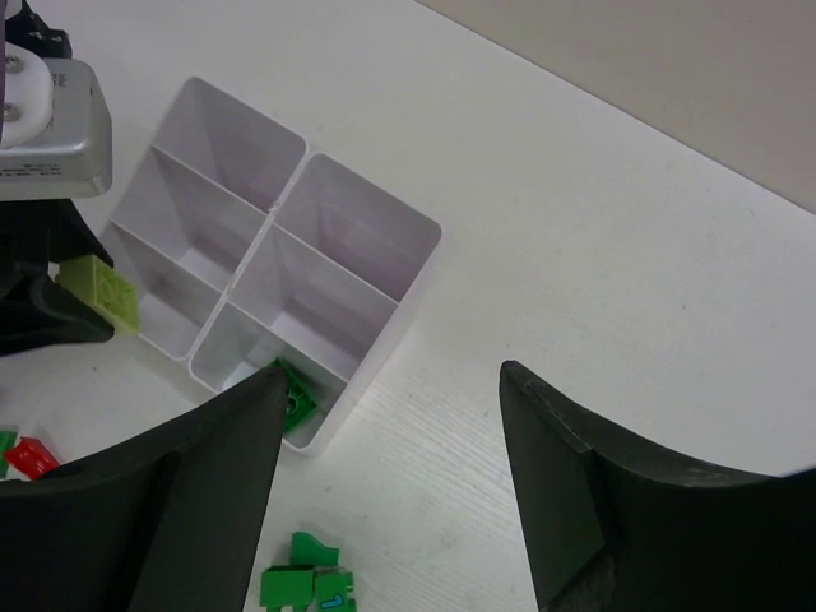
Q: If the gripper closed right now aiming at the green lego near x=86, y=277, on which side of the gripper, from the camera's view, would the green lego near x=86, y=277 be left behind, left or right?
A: left
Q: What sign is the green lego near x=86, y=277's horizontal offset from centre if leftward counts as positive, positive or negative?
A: positive
